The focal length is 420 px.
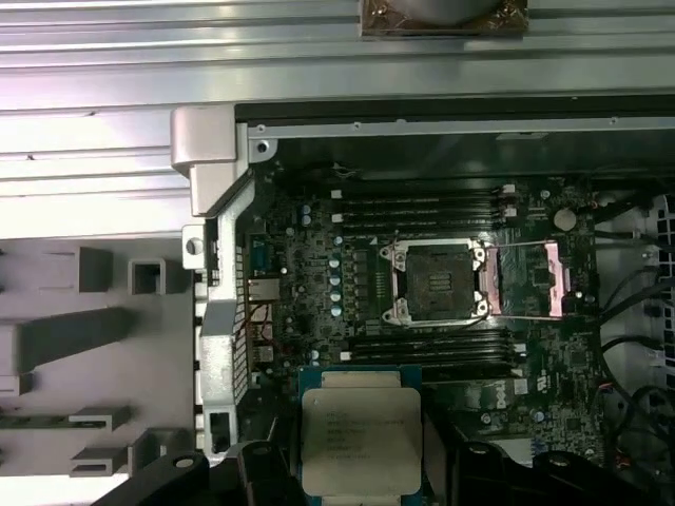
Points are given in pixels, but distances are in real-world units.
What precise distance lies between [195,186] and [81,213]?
227 mm

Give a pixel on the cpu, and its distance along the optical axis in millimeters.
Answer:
(362, 438), 149 millimeters

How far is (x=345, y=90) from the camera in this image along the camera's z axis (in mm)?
390

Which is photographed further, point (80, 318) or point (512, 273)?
point (512, 273)

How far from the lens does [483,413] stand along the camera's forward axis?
0.365 meters

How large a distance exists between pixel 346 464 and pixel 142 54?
1.321 ft

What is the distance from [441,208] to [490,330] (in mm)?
116

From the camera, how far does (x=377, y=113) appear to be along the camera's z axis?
218 millimetres

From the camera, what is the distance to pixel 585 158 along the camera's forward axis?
0.316 metres

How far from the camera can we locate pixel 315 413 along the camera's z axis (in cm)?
14.9

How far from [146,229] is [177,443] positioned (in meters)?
0.191

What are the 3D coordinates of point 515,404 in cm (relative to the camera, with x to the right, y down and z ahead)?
(15.8, 12.8, 36.5)

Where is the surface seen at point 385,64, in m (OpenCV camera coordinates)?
(0.047, -0.184, 0.394)

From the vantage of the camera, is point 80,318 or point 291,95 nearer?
point 80,318

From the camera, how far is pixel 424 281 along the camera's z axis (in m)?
0.364

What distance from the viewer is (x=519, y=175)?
37.6 centimetres

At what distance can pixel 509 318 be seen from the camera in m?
0.368

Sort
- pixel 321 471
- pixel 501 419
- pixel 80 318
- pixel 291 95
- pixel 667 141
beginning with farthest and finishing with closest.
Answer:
pixel 291 95
pixel 501 419
pixel 80 318
pixel 667 141
pixel 321 471
